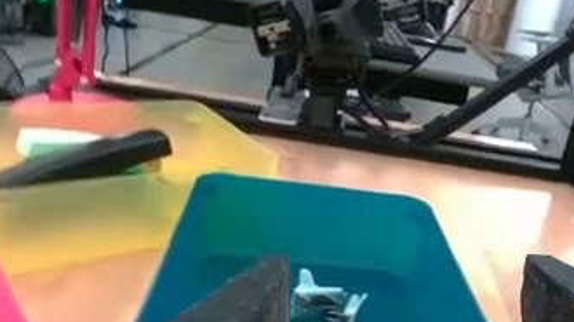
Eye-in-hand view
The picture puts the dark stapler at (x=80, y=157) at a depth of 48.2 cm.
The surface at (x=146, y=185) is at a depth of 43.3 cm.
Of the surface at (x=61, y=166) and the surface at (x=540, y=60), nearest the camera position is the surface at (x=61, y=166).
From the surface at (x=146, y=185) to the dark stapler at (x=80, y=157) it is 8.4 cm.
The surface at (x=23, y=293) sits 39.2 cm from the camera.
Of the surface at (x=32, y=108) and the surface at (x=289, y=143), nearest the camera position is the surface at (x=32, y=108).
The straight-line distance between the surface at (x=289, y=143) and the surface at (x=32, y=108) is 31.3 cm.
